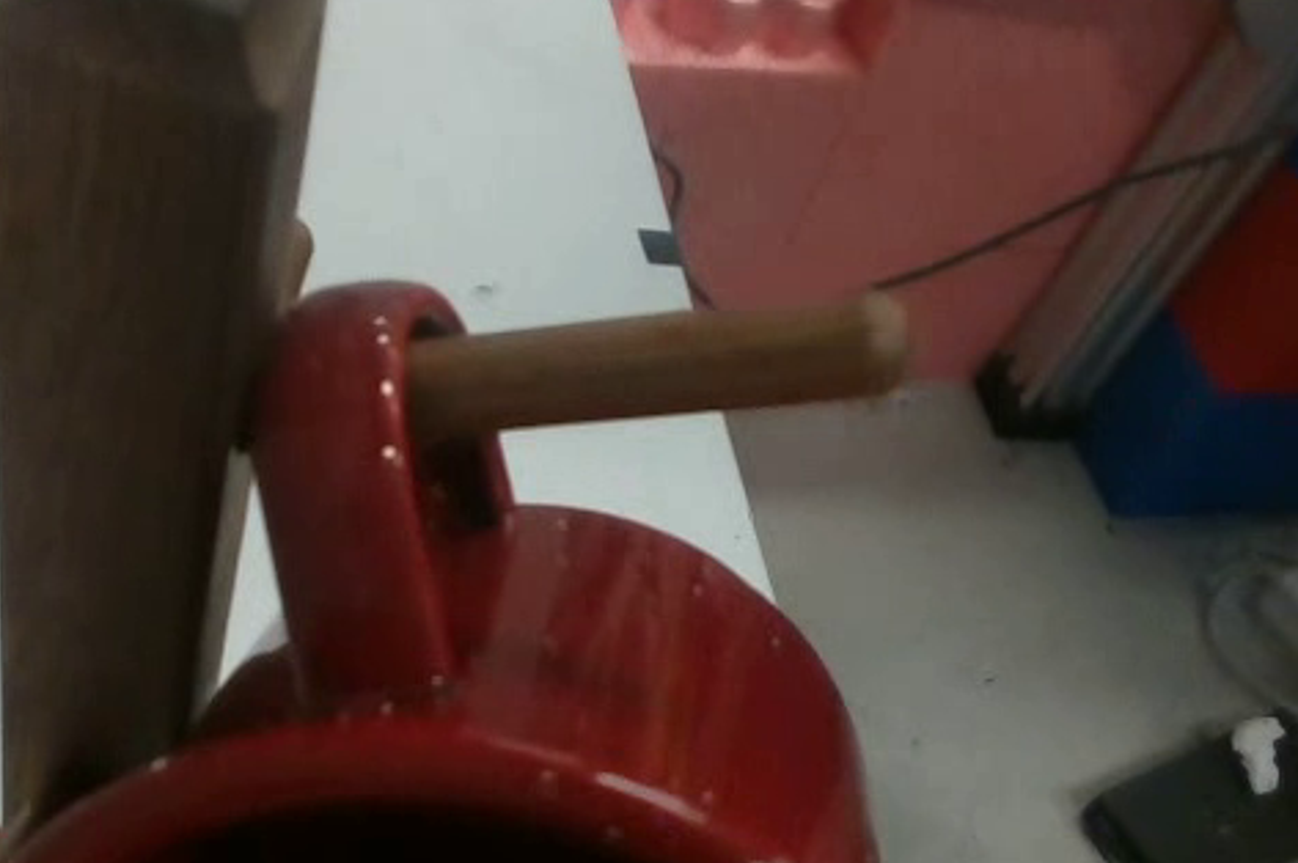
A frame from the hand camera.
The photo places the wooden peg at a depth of 6 inches.
